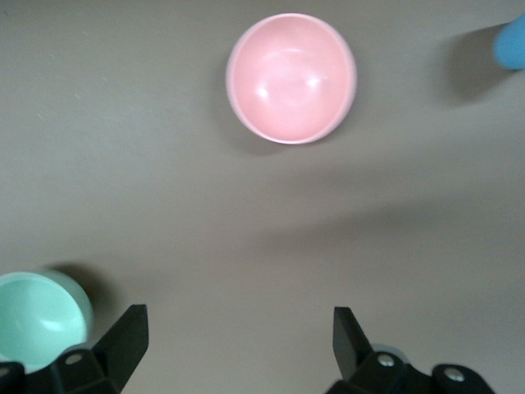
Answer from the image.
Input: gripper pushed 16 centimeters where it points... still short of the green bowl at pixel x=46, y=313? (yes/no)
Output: Yes.
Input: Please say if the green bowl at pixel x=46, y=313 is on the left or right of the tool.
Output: Pretty sure it's left.
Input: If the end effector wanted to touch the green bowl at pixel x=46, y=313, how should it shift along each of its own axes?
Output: Shift 29.4 centimeters left, 13.5 centimeters down and 26.8 centimeters forward.
